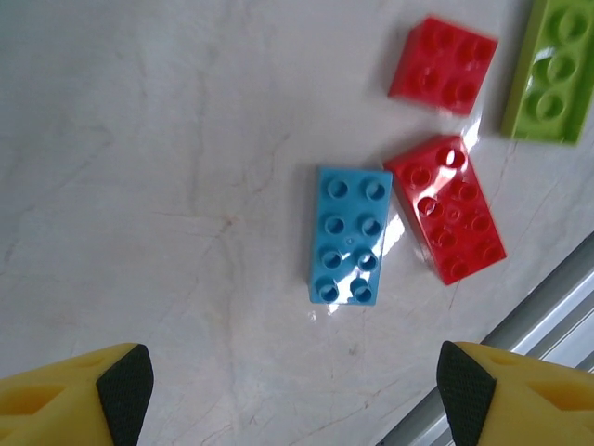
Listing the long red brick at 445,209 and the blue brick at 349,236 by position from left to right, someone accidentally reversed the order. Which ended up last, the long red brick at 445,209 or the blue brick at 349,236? The blue brick
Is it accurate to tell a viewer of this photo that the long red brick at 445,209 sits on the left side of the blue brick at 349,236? No
